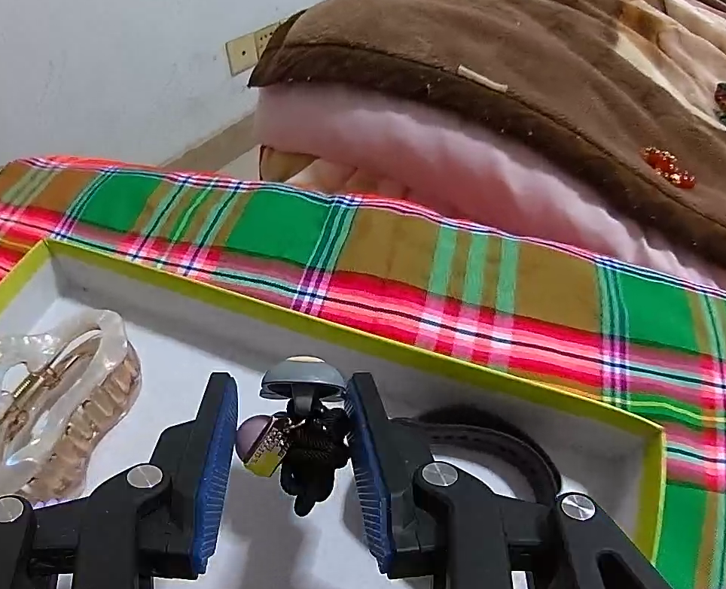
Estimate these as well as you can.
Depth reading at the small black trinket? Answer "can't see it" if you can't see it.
11.2 cm

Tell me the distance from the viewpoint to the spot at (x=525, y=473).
14.5 cm

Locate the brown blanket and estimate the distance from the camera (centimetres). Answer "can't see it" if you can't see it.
(x=554, y=68), 34.2 cm

